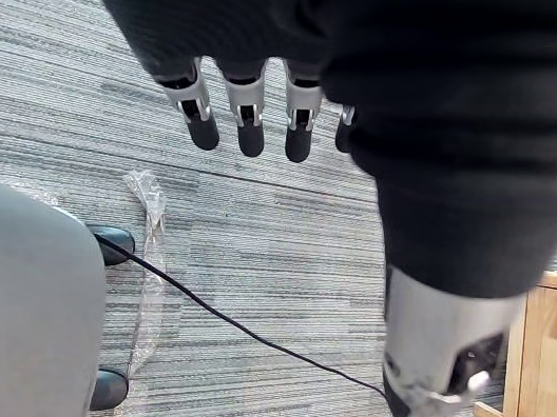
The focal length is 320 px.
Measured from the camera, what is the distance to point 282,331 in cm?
68.9

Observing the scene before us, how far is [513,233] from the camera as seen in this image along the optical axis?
0.158ft

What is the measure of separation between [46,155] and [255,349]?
53.3 cm

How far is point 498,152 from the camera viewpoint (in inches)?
1.75

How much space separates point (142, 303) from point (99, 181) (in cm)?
23.3

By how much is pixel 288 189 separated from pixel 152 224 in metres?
0.28

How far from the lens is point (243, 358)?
66.0 centimetres

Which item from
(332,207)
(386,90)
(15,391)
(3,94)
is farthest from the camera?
(332,207)

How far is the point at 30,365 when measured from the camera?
141 mm

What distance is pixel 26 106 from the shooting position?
52.3cm

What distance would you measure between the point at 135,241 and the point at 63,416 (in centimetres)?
44.4

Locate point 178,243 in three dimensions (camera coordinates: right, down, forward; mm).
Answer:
(-191, 67, 606)

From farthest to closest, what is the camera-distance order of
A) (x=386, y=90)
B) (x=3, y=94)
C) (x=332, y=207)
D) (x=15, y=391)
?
1. (x=332, y=207)
2. (x=3, y=94)
3. (x=15, y=391)
4. (x=386, y=90)

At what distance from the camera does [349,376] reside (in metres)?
0.76

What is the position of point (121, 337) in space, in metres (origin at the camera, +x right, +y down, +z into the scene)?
(-0.279, 0.229, 0.565)

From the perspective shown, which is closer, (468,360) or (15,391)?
(468,360)

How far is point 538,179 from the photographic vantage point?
0.04m

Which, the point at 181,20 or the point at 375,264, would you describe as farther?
the point at 375,264

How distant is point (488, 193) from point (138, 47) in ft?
0.26

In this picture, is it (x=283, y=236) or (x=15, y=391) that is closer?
(x=15, y=391)

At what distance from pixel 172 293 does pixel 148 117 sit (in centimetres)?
33.2

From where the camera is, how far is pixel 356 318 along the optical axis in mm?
760

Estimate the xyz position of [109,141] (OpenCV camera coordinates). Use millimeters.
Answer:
(-301, -119, 561)
